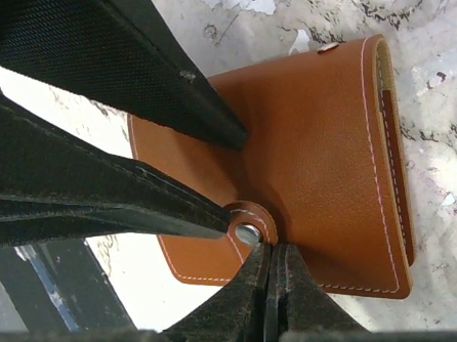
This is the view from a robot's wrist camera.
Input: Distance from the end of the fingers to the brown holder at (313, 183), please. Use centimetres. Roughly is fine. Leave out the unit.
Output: 3
